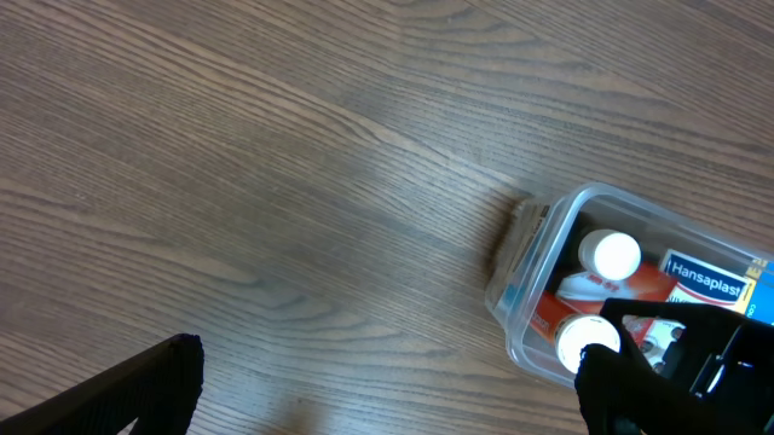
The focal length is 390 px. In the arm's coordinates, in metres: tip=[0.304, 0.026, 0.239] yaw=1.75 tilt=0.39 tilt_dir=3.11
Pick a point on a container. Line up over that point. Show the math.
Container: at (600, 204)
Going straight down, the gripper lands at: (363, 236)
Offset right in the image ≈ 0.158 m
Offset up in the image ≈ 0.032 m
Image right, in the arm's axes = (cos(yaw), sin(yaw)) = (cos(1.75), sin(1.75)) = (-0.178, 0.984)
Image up, in the arm's axes = (-sin(yaw), cos(yaw)) = (-0.984, -0.178)
Move = offset right × image right + offset up × image up = 0.158 × (-0.178, 0.984) + 0.032 × (-0.984, -0.178) = (-0.060, 0.150) m
New position = tip + move = (0.304, 0.026) + (-0.060, 0.150) = (0.244, 0.176) m
Length of the move = √((-0.060)² + 0.150²) = 0.162 m
Lined up already (within 0.02 m)? 0.162 ≥ 0.02, so no
